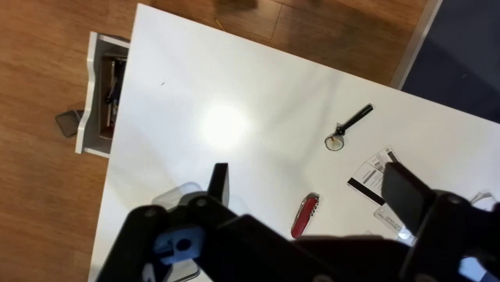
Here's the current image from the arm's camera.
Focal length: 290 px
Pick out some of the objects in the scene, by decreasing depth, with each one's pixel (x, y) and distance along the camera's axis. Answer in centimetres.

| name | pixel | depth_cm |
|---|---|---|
| gray mesh object | [68, 122] | 121.4 |
| white drawer | [89, 139] | 81.6 |
| red pocket knife | [309, 205] | 50.8 |
| black magnifying glass | [334, 141] | 48.3 |

